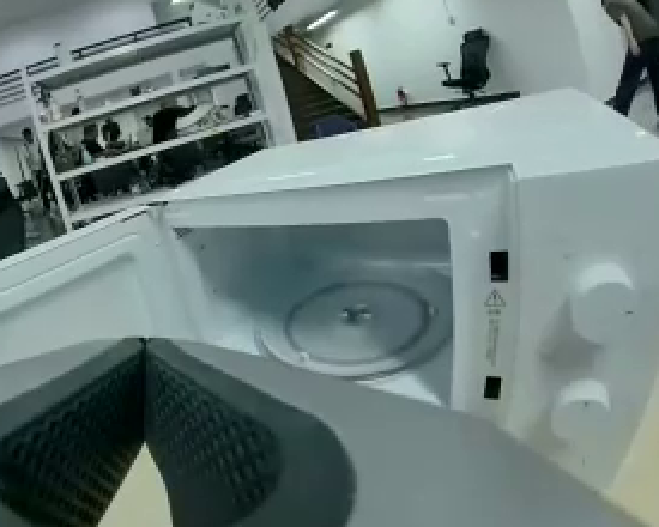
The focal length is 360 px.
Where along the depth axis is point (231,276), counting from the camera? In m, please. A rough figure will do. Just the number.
0.5
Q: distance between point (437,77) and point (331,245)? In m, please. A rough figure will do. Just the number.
5.5
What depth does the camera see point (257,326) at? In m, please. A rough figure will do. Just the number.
0.5
